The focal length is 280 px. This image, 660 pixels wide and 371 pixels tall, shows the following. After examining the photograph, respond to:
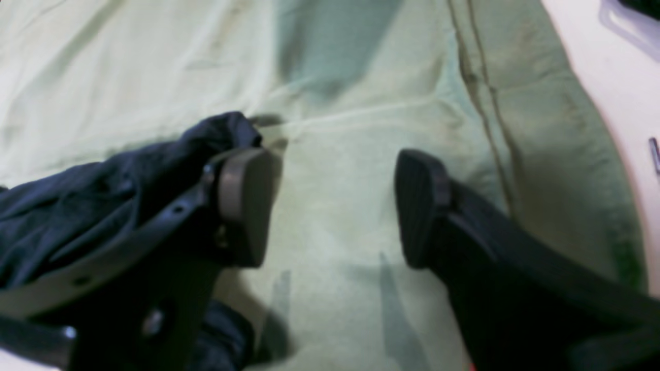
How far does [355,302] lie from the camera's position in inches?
6.25

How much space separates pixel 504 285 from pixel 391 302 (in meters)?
0.104

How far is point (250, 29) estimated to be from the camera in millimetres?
239

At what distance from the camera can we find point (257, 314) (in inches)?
6.69

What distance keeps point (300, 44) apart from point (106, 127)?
192mm

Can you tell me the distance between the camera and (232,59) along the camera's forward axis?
0.771 ft

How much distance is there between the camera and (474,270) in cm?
6.9

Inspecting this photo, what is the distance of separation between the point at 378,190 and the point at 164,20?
0.881 feet

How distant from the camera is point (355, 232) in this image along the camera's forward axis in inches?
6.67

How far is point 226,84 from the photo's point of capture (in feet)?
0.752

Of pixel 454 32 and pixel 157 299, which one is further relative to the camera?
pixel 454 32

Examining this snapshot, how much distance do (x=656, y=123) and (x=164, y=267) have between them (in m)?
0.237

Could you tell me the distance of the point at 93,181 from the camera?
7.48 inches

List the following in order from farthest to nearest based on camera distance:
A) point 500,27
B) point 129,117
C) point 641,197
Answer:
point 129,117
point 500,27
point 641,197

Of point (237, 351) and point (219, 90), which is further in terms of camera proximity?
point (219, 90)

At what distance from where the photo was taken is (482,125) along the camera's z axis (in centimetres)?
16.8

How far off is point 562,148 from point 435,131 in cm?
6.8

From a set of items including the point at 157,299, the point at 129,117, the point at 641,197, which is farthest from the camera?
the point at 129,117

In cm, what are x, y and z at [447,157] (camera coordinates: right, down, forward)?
(7.0, -1.7, 16.9)

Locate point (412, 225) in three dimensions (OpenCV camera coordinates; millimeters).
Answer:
(27, 13, 95)

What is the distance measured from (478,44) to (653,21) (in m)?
0.099

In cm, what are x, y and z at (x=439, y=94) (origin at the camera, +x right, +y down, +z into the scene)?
(7.0, -5.9, 18.3)

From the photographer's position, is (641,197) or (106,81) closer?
(641,197)
